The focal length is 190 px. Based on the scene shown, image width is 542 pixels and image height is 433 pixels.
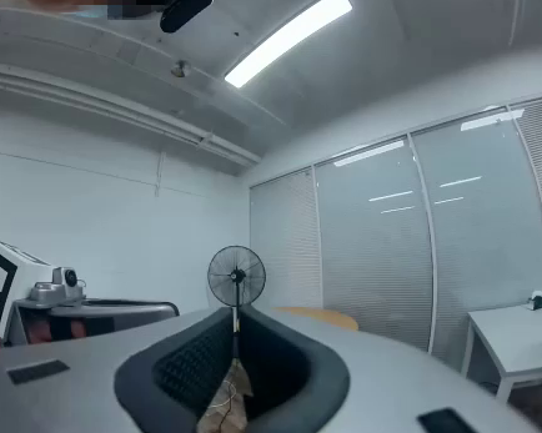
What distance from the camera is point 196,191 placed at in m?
2.383

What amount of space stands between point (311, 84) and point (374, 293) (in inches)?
105.16

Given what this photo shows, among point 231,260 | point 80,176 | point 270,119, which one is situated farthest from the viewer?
point 270,119

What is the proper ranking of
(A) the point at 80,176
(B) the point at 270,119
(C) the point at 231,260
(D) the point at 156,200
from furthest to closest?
(B) the point at 270,119 > (C) the point at 231,260 > (D) the point at 156,200 > (A) the point at 80,176

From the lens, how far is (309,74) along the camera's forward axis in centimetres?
224.5

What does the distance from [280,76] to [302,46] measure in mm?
484

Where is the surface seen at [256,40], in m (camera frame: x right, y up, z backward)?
(-0.071, 1.896, -1.611)

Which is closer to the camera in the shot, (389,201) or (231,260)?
(389,201)

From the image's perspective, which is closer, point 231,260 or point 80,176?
point 80,176

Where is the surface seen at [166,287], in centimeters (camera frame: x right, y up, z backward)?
(-117.0, -83.4, -188.4)

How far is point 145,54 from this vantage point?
1355 millimetres

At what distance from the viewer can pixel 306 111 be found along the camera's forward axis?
94.59 inches

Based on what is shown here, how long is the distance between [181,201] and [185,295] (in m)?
1.174

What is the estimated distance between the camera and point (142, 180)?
1.849m

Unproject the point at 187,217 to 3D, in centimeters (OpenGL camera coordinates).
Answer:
(-103.9, -1.7, -222.9)

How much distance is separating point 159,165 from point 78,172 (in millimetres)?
945

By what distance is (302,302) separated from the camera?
83.28 inches

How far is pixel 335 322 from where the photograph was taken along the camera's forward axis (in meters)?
1.453

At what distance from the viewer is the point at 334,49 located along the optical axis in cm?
184.6

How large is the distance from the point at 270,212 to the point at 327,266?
1031 millimetres

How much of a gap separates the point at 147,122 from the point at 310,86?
7.129 ft

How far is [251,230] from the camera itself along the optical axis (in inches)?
109.40
